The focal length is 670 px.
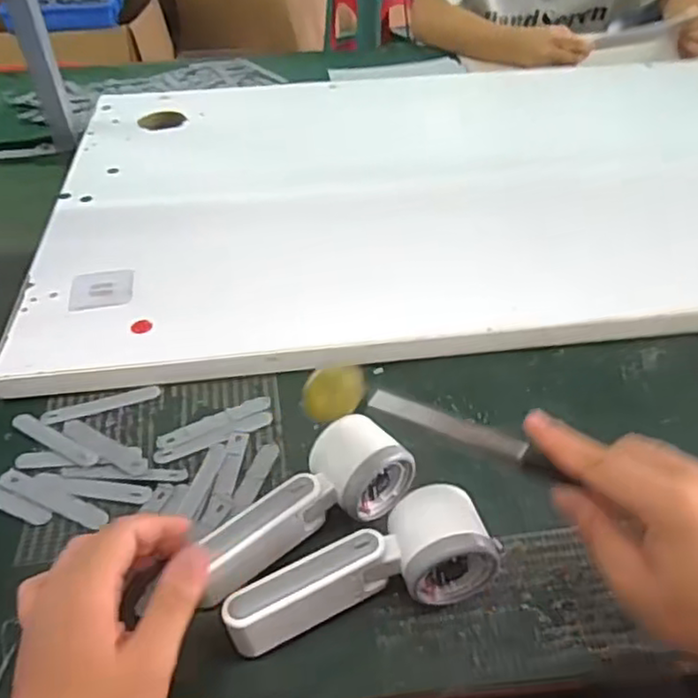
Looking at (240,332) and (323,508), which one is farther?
(240,332)

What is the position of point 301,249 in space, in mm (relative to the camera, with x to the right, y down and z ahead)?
(-55, -115, 773)

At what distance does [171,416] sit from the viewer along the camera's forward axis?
1.809 feet

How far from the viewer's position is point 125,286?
638 mm

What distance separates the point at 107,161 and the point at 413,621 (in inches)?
26.26

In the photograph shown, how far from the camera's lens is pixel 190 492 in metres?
0.49

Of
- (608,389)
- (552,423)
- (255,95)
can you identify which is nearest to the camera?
(552,423)

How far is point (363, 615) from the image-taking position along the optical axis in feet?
1.39

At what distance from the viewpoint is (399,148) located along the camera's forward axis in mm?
970

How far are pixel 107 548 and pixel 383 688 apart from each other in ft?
0.59

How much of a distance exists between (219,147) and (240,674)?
66.6cm

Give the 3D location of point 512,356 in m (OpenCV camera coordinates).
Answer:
(0.147, 0.007, 0.599)

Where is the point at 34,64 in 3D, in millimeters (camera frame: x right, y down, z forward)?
(-398, -361, 847)

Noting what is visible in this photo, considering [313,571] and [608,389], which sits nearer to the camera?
[313,571]

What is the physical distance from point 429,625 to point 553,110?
0.92 meters

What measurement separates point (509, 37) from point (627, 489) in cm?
94.1

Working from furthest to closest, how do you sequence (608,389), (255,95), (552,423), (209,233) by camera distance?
(255,95) → (209,233) → (608,389) → (552,423)

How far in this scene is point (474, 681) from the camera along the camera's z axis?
395 mm

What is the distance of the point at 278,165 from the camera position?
2.907 feet

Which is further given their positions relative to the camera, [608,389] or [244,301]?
[244,301]

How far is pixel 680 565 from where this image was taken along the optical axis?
1.097 ft

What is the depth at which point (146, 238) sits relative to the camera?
28.05 inches

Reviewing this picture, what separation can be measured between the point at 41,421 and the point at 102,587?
0.769ft
